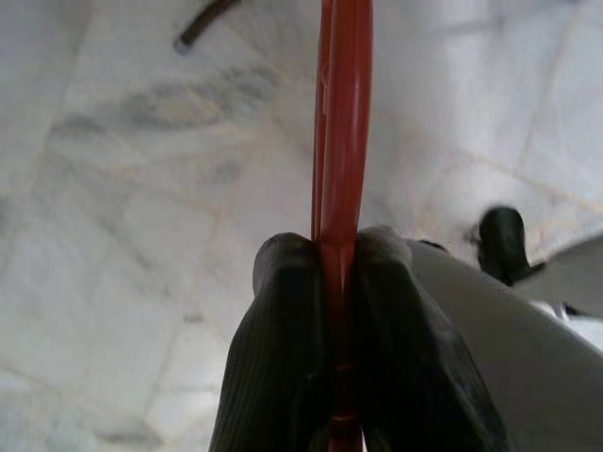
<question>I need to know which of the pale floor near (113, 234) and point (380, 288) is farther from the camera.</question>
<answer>the pale floor near (113, 234)</answer>
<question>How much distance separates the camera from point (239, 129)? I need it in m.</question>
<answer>0.622 m</answer>
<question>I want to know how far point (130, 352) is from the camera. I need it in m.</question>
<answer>0.662 m</answer>
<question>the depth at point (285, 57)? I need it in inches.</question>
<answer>24.1 in</answer>
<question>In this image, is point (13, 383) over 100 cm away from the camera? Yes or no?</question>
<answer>no</answer>
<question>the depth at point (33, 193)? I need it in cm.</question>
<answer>64.8 cm</answer>
